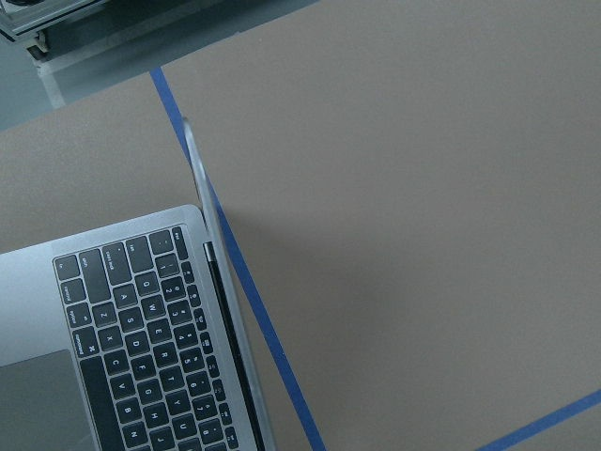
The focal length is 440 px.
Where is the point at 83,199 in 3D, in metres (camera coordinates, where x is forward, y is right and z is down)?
(0.361, -0.180, -0.023)

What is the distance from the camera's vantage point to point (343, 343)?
36.2 centimetres

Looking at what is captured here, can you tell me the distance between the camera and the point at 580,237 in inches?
14.68

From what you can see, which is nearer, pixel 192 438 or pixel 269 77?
pixel 192 438

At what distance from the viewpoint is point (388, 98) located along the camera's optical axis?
0.37 m

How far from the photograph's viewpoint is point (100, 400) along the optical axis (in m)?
0.34

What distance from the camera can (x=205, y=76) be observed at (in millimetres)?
371

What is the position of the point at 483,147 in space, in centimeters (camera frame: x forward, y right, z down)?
(37.4, 15.7, -6.9)

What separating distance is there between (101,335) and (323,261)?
18.7 centimetres

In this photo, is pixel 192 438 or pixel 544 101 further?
pixel 544 101

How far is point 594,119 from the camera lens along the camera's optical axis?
14.90 inches

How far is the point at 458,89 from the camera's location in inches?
14.80

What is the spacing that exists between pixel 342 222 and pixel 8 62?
1.23 meters

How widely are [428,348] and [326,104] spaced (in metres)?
0.22

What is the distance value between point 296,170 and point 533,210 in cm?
20.6

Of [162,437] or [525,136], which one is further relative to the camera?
[525,136]

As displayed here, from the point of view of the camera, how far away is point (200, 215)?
1.177 ft

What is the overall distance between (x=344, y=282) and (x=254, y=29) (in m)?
0.23

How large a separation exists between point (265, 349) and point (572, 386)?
0.26m

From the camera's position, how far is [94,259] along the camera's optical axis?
348 mm

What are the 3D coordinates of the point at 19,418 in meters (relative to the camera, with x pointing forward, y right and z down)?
(0.342, -0.222, 0.151)
